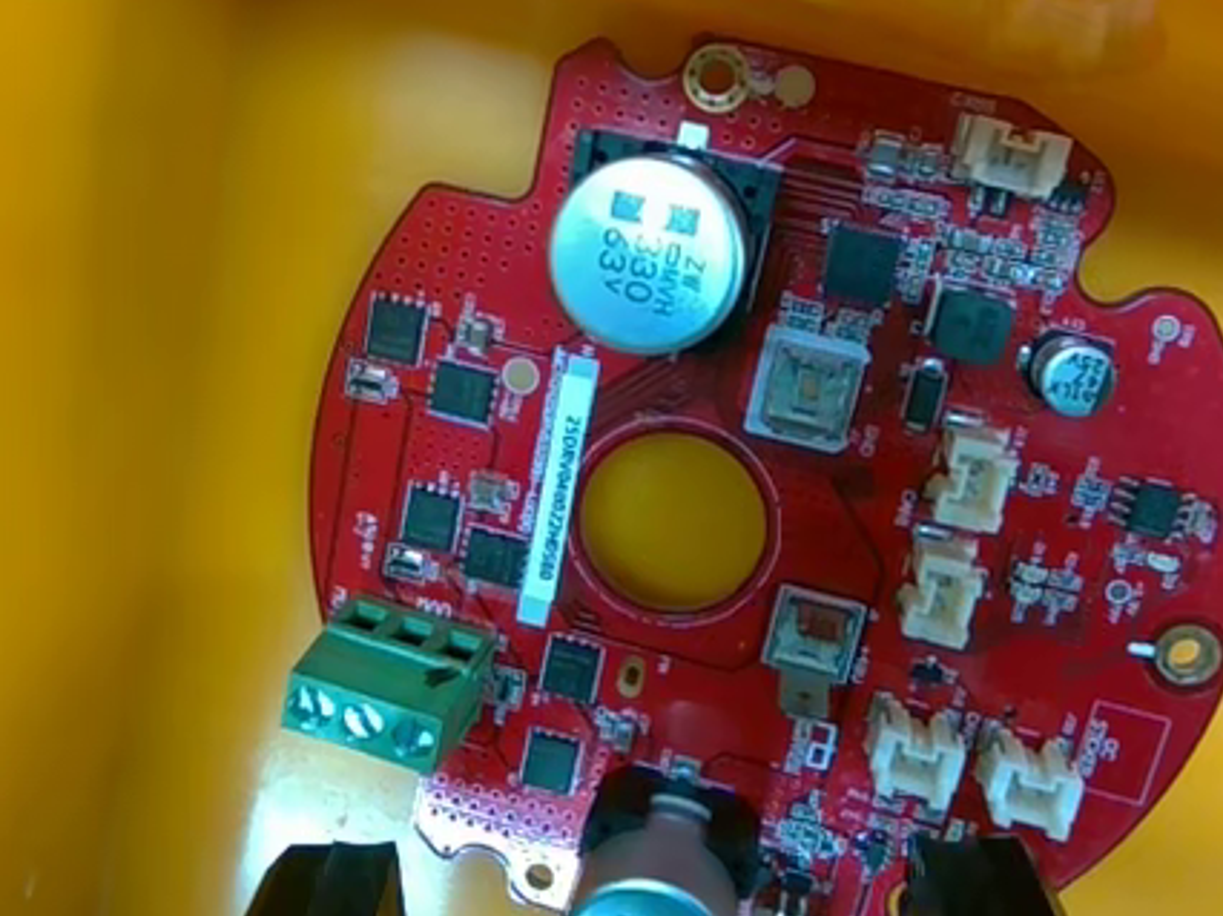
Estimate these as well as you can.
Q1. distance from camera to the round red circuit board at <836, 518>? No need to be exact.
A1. approximately 11 cm

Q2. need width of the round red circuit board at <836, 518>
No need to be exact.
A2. approximately 9 cm

